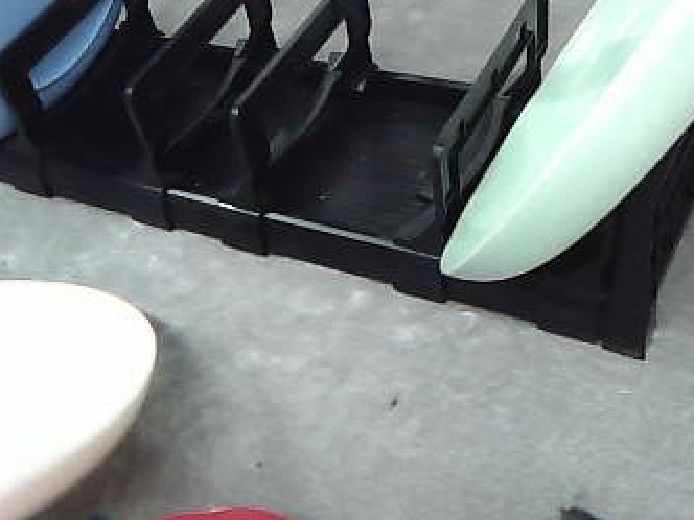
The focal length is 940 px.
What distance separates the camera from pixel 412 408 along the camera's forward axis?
0.35 m

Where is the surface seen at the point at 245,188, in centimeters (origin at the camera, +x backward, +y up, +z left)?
(-40.1, 3.0, 4.3)

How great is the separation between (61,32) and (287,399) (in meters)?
0.22

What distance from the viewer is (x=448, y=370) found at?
0.36 metres

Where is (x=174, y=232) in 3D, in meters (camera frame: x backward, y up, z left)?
(-0.443, 0.013, 0.081)

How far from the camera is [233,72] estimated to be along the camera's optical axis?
18.71 inches

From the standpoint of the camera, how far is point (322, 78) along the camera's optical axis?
1.515 ft

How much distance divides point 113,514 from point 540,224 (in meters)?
0.19

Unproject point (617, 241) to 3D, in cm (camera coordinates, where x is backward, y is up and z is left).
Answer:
(-31.0, 0.6, -8.8)

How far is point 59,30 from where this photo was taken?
46.1 cm

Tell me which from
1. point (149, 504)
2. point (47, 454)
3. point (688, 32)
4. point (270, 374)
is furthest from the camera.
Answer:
point (270, 374)

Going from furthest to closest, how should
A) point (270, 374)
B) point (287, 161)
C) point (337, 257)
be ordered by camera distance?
point (287, 161) > point (337, 257) > point (270, 374)

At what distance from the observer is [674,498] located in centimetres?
30.8

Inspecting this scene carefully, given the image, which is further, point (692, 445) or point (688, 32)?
point (692, 445)

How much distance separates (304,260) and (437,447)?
0.11m

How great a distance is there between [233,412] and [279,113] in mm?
157

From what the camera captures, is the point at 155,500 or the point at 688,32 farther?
the point at 155,500

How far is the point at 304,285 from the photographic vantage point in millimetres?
405

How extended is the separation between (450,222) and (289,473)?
0.12m

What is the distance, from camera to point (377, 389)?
1.184ft

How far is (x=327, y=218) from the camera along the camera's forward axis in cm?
41.9

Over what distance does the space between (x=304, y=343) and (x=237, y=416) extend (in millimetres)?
41

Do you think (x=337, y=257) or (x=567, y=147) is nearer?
(x=567, y=147)
